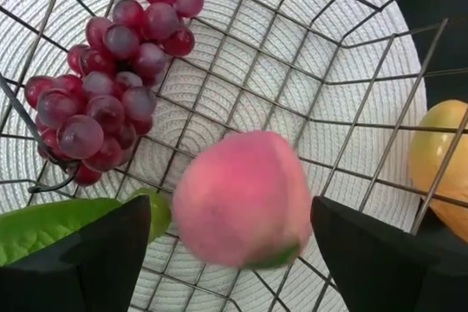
So how far away from us is the basket @ (303, 69) in this picture?
[A] 20 cm [B] 5 cm [C] 10 cm
Answer:
A
Is the basket @ (303, 69) positioned to the left or right of the gripper in this frame?
[A] left [B] right
Answer:
B
In the camera on the hand, the basket @ (303, 69) is how much up or down from the gripper center line?
[A] up by 5 cm [B] down by 5 cm
Answer:
A
